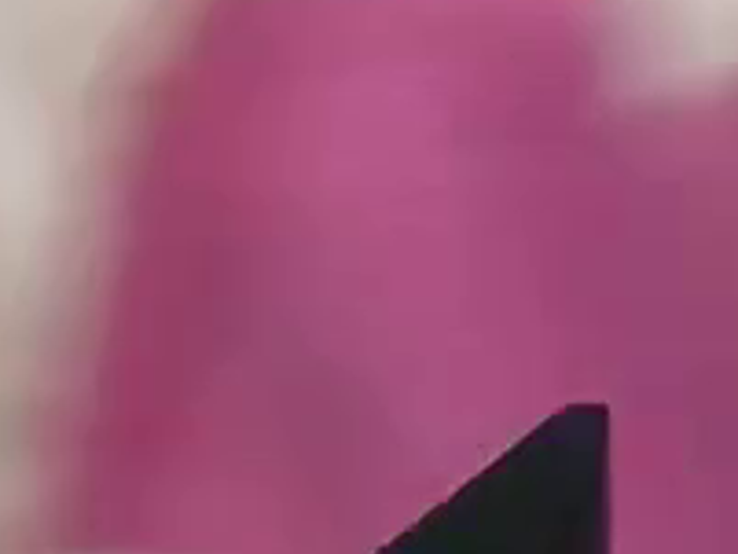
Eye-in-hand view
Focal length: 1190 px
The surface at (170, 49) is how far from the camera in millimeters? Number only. 210
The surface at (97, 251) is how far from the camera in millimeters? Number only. 208
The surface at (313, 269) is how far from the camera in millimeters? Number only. 194
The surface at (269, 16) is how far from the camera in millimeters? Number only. 205
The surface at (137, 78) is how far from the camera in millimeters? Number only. 211
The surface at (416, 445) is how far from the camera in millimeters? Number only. 184
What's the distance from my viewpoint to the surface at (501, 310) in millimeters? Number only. 183
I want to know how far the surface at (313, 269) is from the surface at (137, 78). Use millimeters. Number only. 46
